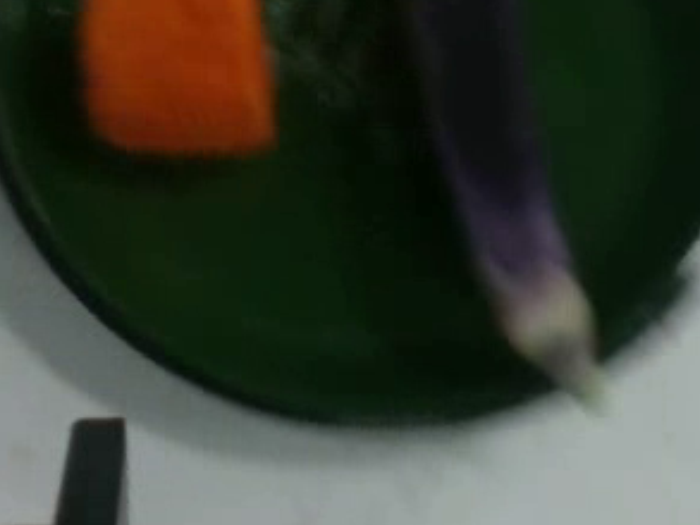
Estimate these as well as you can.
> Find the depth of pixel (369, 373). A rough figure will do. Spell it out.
thirty-eight centimetres
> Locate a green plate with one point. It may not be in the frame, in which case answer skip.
(156, 323)
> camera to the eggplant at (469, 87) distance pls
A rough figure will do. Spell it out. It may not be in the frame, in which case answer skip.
thirty-eight centimetres
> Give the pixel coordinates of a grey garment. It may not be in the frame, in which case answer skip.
skip
